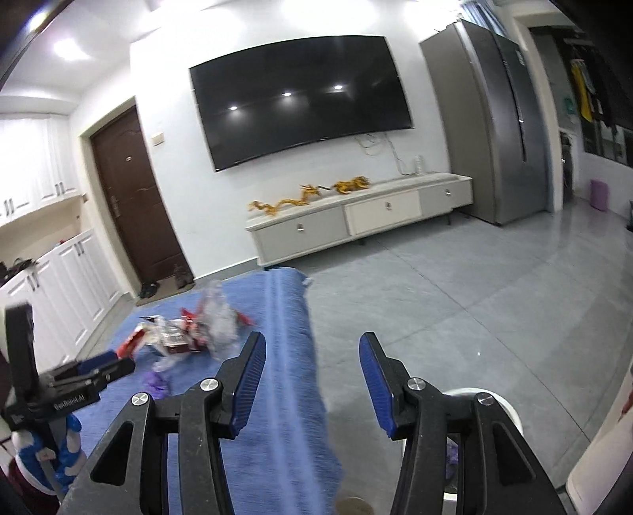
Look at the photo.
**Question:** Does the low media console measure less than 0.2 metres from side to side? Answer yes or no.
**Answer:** no

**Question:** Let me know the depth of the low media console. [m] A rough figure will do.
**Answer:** 1.6 metres

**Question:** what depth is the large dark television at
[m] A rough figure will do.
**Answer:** 1.3 metres

